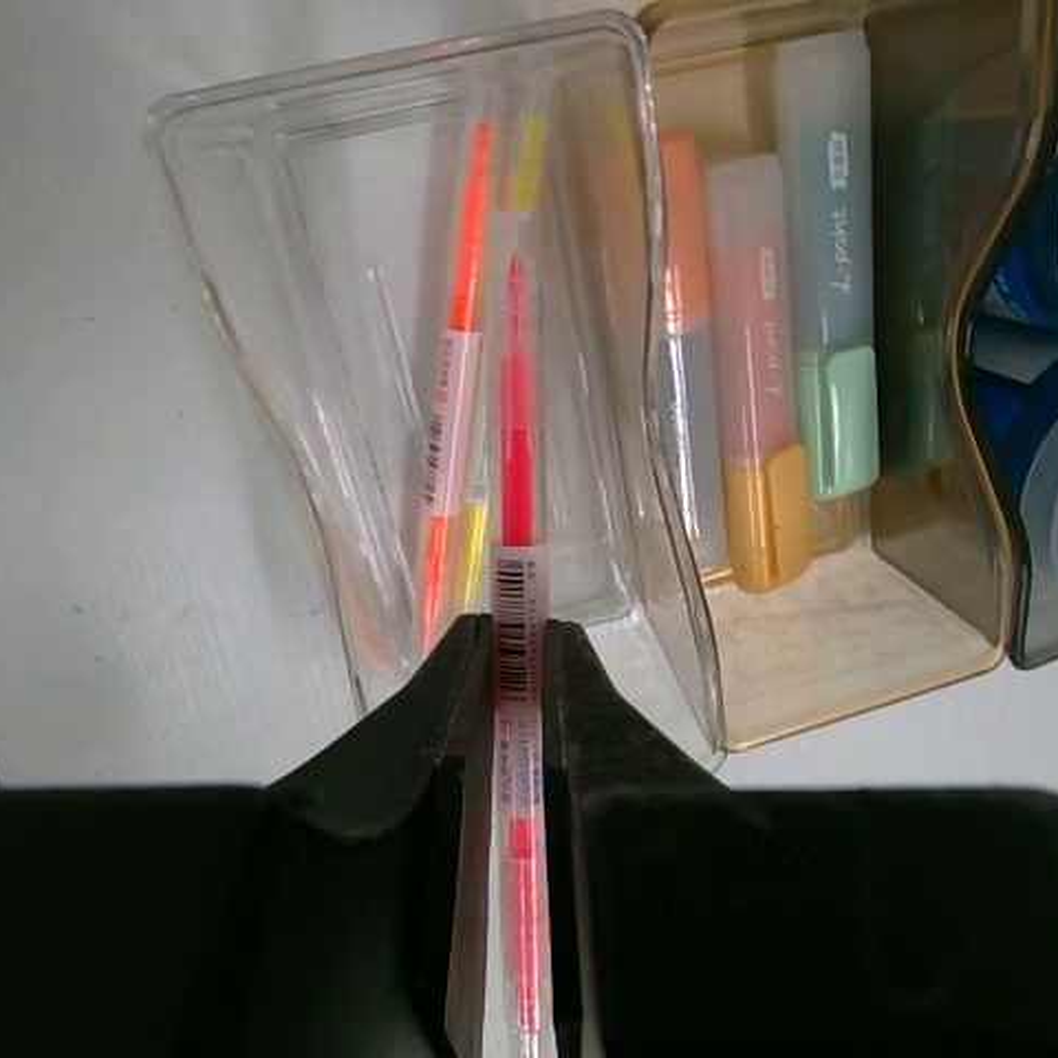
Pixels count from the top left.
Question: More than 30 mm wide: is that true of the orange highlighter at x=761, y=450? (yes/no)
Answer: No

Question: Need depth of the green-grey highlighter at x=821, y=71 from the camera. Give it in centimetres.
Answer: That's 19.7 cm.

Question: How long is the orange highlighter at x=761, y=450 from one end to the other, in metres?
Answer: 0.114 m end to end.

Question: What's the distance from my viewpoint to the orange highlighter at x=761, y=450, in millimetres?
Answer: Estimated at 229 mm.

